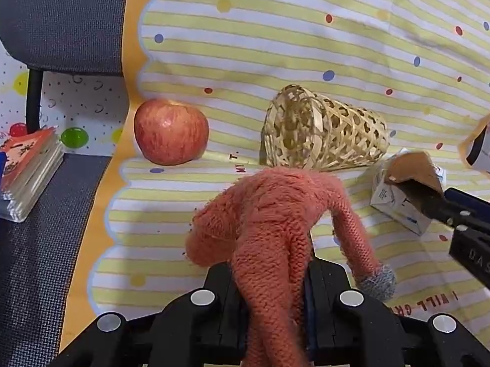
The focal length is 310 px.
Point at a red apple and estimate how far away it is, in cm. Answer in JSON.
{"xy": [171, 132], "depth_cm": 28.1}
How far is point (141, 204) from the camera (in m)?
0.244
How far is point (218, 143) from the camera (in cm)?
35.8
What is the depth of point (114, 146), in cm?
47.3
